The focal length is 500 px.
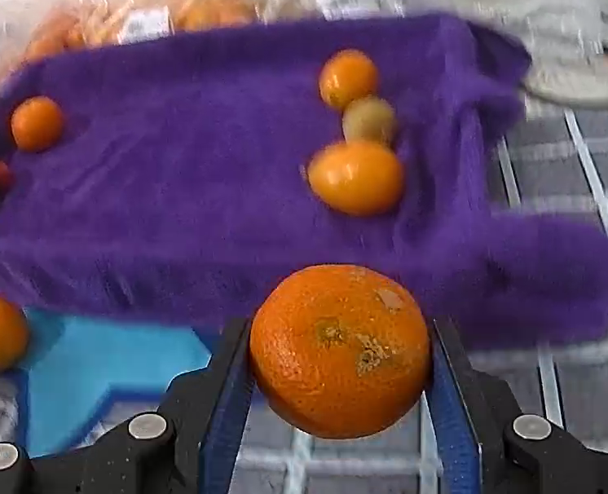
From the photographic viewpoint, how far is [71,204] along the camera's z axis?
0.270 meters

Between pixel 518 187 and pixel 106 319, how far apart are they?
20.2 cm

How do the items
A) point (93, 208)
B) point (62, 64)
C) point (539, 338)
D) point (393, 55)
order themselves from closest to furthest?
1. point (539, 338)
2. point (93, 208)
3. point (393, 55)
4. point (62, 64)

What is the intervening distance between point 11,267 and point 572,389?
23.9 centimetres

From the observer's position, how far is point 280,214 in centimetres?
23.5

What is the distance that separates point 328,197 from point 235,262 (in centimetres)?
6.4

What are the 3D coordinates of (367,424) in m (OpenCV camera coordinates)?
(0.013, 0.038, 0.103)

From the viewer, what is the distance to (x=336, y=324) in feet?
0.345

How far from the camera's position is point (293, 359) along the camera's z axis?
0.339 ft

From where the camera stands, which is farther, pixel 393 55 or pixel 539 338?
pixel 393 55

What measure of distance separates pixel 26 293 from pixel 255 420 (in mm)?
128

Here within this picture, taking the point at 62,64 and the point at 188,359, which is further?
the point at 62,64

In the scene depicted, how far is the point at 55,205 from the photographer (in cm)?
27.2

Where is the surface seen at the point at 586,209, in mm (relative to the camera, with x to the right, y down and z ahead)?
(129, -16, 206)

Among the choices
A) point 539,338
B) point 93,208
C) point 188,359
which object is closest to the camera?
point 539,338

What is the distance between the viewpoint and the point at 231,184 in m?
0.257

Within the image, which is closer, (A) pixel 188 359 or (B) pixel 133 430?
(B) pixel 133 430

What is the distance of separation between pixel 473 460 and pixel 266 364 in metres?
0.049

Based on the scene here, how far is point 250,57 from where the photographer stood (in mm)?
328

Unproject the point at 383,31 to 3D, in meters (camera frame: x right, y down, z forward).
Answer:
(0.050, -0.139, 0.302)

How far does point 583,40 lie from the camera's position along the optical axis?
0.999 feet

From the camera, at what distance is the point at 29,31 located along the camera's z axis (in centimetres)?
41.3

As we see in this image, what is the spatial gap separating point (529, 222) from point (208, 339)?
13.1cm
